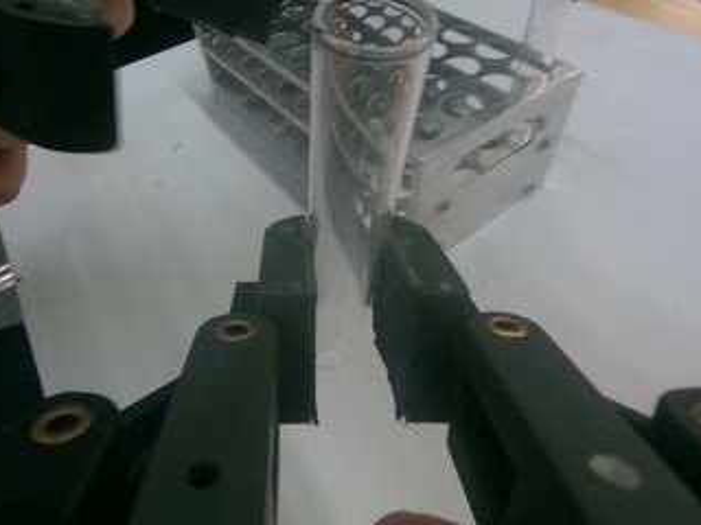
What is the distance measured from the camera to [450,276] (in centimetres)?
8.2

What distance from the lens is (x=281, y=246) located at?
0.297 feet

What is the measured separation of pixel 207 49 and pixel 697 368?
0.349m

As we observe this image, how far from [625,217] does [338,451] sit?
198mm

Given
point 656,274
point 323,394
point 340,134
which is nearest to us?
point 340,134

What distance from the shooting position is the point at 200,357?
65 mm

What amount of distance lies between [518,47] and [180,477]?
0.848ft

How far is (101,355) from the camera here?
0.232 metres

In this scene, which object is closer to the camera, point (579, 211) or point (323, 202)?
point (323, 202)

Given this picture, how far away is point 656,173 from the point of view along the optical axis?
289mm

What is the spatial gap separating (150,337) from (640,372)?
228 millimetres

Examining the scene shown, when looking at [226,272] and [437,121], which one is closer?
[437,121]

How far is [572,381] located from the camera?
2.52 inches

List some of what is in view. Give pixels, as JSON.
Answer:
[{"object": "glass tube", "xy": [360, 141]}]

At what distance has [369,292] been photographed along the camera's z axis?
9.4cm

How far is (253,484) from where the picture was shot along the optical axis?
4.6 cm

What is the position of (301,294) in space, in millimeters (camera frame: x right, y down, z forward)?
(-8, 5, 77)

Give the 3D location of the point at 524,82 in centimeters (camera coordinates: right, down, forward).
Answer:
(8.0, -8.4, 22.8)
